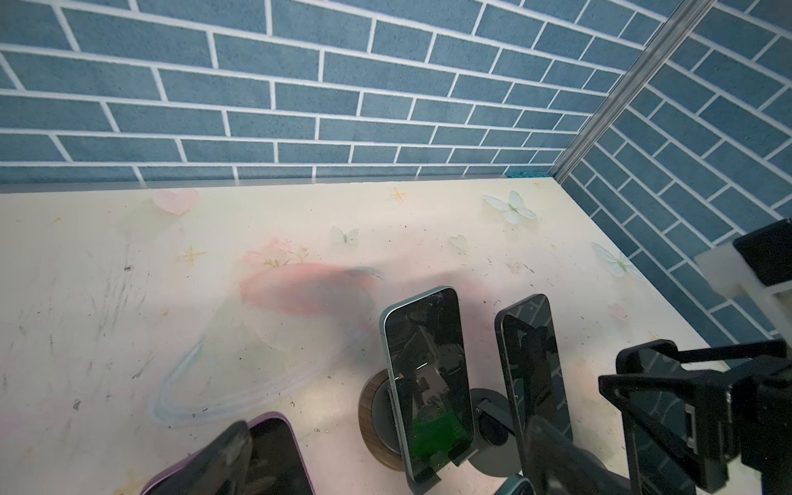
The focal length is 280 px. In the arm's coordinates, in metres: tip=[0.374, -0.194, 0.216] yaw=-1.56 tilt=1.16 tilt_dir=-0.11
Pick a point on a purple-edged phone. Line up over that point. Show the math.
Purple-edged phone: pixel (260, 451)
Where the gripper would land: (322, 481)
Gap right in the image ~ -0.046 m
Gap up in the image ~ 0.004 m
Image right, in the arm's axes = (cos(yaw), sin(yaw)) = (cos(-1.56), sin(-1.56)) = (0.011, -1.000)
Image up, in the arm's axes = (-sin(yaw), cos(yaw)) = (1.000, 0.011)
Move = gap right * image right + gap up * image up = -0.046 * (0.011, -1.000) + 0.004 * (1.000, 0.011) = (0.003, 0.046) m
Goal = tip + move = (0.374, -0.194) + (0.003, 0.046) = (0.377, -0.148) m
Length of the move = sqrt(0.003**2 + 0.046**2) = 0.046 m
Already lined up (within 0.02 m)? 0.046 >= 0.02, so no
